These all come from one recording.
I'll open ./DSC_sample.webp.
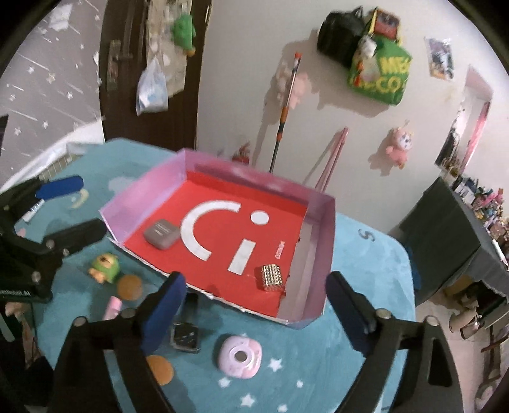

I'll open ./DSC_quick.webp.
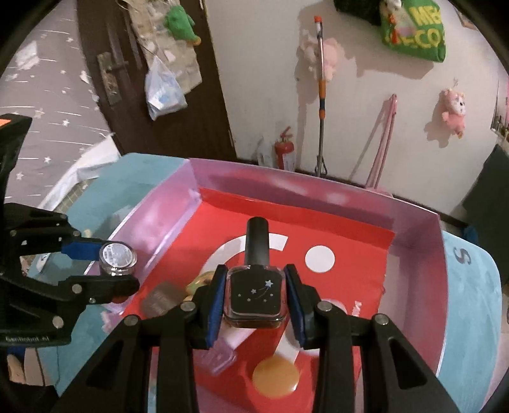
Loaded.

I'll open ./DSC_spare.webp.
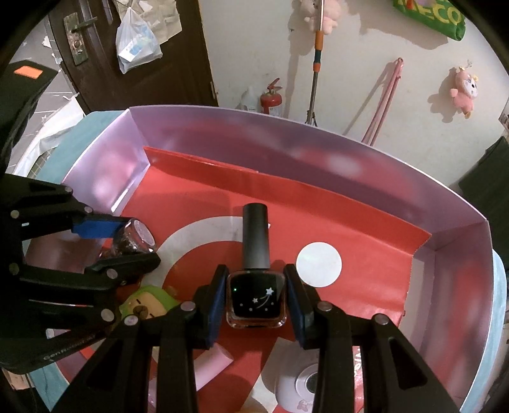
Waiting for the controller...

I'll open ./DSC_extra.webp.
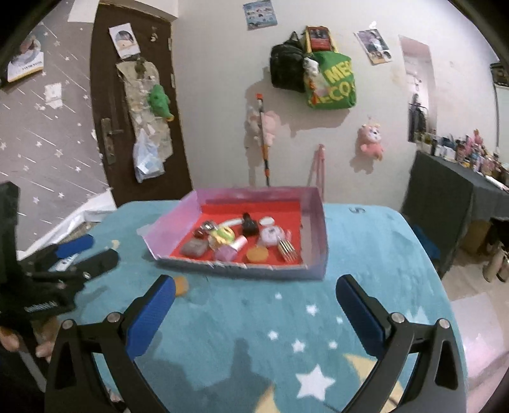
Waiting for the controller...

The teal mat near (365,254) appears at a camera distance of 31.4 centimeters.
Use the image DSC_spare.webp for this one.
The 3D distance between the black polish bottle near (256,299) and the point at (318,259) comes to 5.3 centimeters.
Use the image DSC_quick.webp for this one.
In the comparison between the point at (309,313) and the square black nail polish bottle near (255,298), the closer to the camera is the point at (309,313).
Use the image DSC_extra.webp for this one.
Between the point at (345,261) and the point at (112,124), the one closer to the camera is the point at (345,261).
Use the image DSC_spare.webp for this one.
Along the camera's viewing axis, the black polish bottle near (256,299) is 10.0 centimeters out.
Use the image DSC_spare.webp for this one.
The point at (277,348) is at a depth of 10.6 centimeters.
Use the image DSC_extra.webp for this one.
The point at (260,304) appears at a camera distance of 25.9 centimeters.
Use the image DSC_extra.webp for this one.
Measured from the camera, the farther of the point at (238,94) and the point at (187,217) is the point at (238,94).
